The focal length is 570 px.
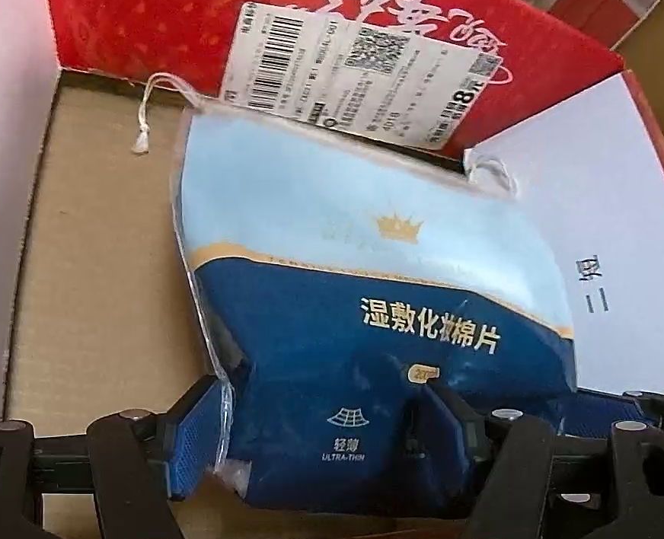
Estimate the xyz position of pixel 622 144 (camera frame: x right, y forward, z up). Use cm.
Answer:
(14.4, 24.6, 6.1)

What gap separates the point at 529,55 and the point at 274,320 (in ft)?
0.634

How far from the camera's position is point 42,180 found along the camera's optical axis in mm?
205

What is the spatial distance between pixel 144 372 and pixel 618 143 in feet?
0.783

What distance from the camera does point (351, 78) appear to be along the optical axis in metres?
0.244

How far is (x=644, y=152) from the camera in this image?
23.7cm

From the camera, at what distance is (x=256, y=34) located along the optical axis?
21.5 cm

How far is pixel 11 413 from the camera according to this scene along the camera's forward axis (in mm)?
166

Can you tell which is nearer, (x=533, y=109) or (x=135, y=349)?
(x=135, y=349)

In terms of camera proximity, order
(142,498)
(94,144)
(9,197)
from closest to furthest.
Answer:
(142,498), (9,197), (94,144)

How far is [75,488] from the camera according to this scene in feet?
0.277

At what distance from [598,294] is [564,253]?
27mm

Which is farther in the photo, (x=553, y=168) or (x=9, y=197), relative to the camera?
(x=553, y=168)

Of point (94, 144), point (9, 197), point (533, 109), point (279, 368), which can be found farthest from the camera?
point (533, 109)

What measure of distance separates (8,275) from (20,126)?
0.054 meters

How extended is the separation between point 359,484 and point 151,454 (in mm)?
67

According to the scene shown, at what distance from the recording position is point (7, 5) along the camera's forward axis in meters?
0.141

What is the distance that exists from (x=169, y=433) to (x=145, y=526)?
3.2 cm

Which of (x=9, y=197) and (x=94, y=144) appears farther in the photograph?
(x=94, y=144)

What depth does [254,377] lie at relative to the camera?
0.127 m

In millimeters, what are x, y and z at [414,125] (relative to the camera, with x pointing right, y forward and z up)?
(42, 279, 74)

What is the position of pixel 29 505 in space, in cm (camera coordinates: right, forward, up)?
(-4.5, 6.9, -3.5)

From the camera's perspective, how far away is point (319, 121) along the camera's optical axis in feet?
0.881
